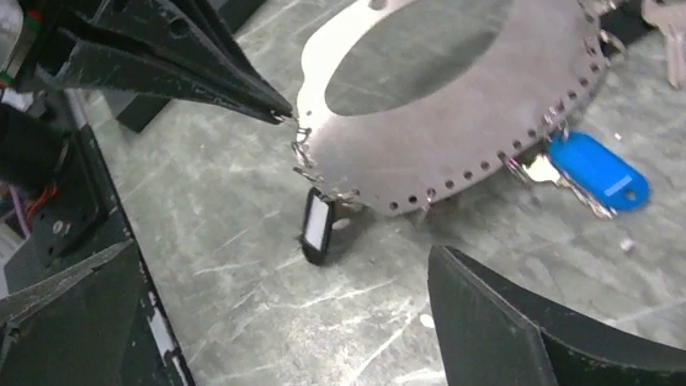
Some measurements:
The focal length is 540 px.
Sorting the blue-tagged key at (588, 162) and the plain silver key at (674, 12) by pixel row counted from the top, largest first, which ends up first in the list: the blue-tagged key at (588, 162) or the plain silver key at (674, 12)? Answer: The blue-tagged key.
Turn the image a quarter turn counterclockwise. Which of the plain silver key at (674, 12) or the blue-tagged key at (588, 162) would then be further right? Answer: The blue-tagged key.
